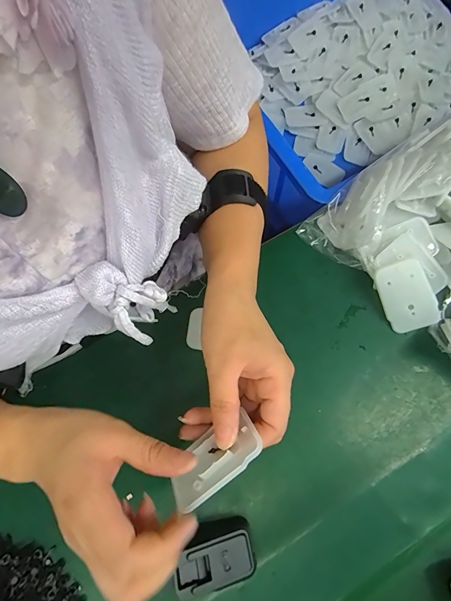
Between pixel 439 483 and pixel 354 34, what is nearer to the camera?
pixel 439 483

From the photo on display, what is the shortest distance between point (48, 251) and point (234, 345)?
0.126 meters

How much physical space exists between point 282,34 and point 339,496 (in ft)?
2.151

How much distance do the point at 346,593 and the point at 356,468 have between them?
9.2cm

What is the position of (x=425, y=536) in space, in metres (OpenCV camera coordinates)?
(0.166, 0.196, 0.269)

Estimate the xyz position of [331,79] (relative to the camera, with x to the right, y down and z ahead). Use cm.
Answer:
(17.3, -36.0, 52.8)

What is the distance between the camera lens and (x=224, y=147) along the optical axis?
0.289m

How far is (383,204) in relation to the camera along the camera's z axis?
1.032 ft

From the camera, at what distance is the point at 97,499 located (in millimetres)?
182

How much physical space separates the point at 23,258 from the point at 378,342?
0.303 meters

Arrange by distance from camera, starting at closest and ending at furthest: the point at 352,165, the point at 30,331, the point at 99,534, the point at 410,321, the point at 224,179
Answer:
the point at 99,534 → the point at 30,331 → the point at 224,179 → the point at 410,321 → the point at 352,165

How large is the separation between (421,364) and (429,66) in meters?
0.520

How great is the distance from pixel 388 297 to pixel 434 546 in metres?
0.213

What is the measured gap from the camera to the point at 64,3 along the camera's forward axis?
0.133 m

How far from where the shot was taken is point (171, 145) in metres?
0.199

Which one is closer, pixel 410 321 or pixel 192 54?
pixel 192 54

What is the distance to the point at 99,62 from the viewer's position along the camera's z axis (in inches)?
5.82

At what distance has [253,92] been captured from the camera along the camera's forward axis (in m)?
0.280

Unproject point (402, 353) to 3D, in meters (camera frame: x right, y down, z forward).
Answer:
(0.173, 0.052, 0.316)

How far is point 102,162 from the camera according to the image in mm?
175

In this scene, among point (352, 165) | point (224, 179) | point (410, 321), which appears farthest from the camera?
point (352, 165)

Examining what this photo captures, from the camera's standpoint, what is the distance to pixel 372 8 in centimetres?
53.5

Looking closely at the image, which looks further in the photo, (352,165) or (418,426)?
(352,165)
